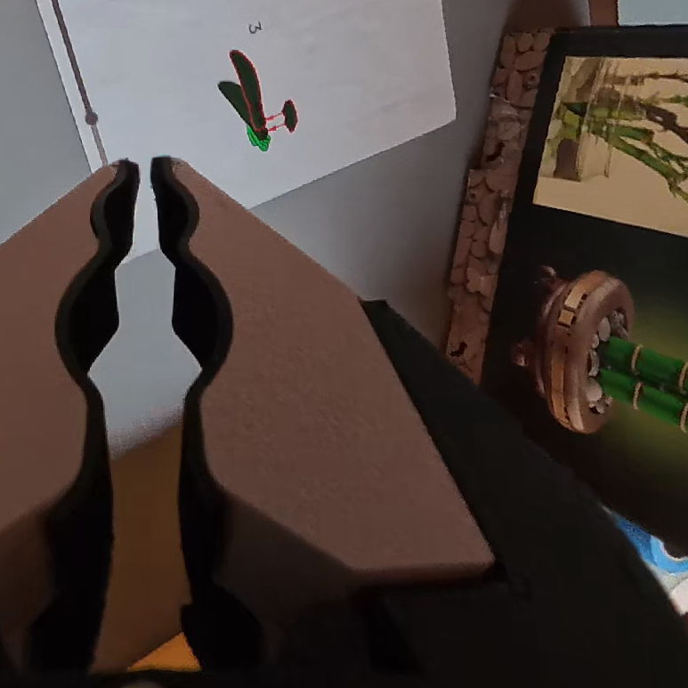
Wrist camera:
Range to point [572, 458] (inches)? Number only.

13.9

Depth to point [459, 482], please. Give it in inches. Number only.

3.2

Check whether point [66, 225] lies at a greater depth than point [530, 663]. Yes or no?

Yes.

